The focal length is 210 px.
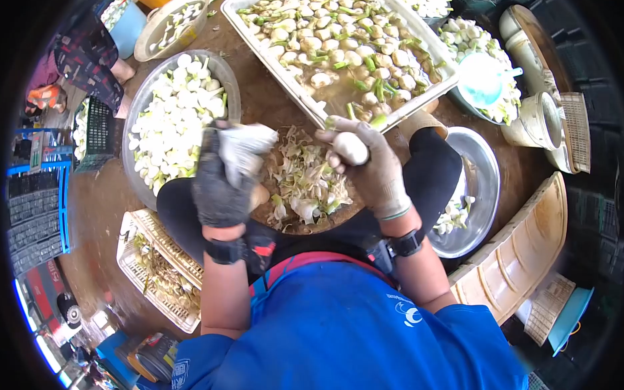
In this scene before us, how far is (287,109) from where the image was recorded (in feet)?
2.632

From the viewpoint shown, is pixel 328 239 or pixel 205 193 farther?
pixel 328 239

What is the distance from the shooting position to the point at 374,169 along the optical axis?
25.1 cm

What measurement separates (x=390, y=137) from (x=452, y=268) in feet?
2.814

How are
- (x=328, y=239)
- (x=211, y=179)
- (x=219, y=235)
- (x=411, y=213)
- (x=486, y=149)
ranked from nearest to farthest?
(x=211, y=179), (x=219, y=235), (x=411, y=213), (x=328, y=239), (x=486, y=149)

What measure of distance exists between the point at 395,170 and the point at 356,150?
57mm

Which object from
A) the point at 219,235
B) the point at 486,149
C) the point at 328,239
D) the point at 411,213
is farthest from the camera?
the point at 486,149

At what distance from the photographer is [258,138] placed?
21.1cm

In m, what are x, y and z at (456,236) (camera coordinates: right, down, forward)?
(0.747, 0.211, 0.856)

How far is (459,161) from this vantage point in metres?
0.393

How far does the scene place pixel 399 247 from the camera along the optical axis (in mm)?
279

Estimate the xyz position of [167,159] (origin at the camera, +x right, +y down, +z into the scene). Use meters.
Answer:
(-0.590, -0.152, 0.674)

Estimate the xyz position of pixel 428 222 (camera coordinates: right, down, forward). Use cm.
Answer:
(26.3, 6.0, 40.7)

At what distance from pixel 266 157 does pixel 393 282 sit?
0.703 m

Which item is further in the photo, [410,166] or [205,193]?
[410,166]

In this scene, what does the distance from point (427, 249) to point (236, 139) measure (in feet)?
1.006

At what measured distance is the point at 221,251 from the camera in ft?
0.801

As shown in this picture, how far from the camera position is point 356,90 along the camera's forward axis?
51.6 centimetres

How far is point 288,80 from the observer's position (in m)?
0.445

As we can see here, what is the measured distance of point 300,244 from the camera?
424 mm

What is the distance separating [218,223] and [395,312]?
0.238 meters

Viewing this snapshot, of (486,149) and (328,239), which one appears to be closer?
(328,239)

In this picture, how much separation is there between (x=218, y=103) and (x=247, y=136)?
1.861ft
